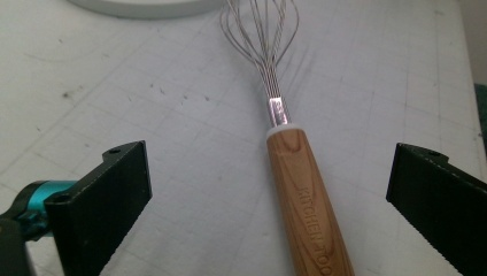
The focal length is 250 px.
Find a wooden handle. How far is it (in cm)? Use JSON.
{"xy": [317, 244], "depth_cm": 10.4}
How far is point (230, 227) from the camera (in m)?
0.122
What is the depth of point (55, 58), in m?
0.176
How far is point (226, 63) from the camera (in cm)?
18.8
